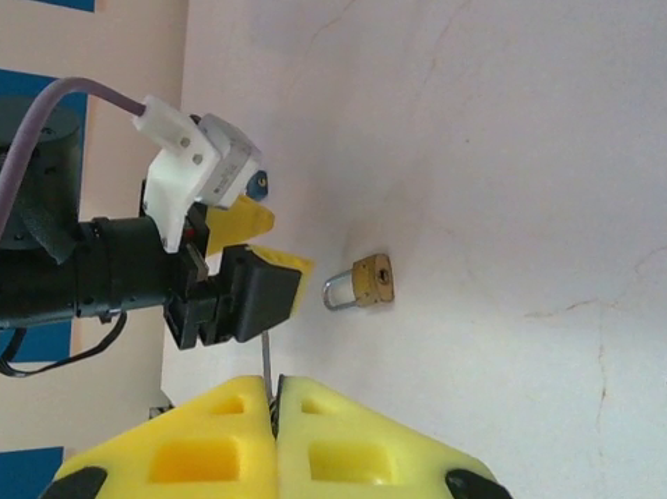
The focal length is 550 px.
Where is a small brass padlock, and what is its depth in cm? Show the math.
Location: (370, 275)
Endpoints: (353, 264), (362, 307)
Apparent size = sqrt((362 - 353)^2 + (307 - 264)^2) = 44 px
Physical size ≈ 2.8 cm
Depth = focal length * physical size / apparent size = 550 * 2.8 / 44 = 35.0 cm
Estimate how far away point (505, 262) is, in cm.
25.8
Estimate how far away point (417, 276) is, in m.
0.314
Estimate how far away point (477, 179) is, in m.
0.277
